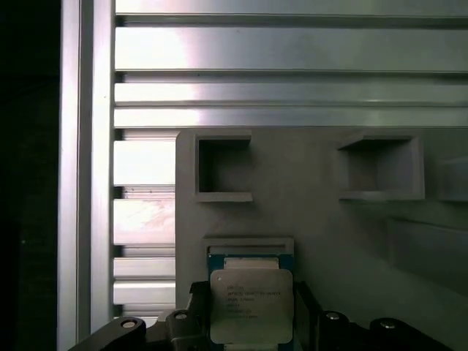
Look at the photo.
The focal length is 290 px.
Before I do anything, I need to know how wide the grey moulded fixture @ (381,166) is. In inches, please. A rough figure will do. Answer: approx. 2 in
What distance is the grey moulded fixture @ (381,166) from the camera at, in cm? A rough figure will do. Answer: approx. 19 cm
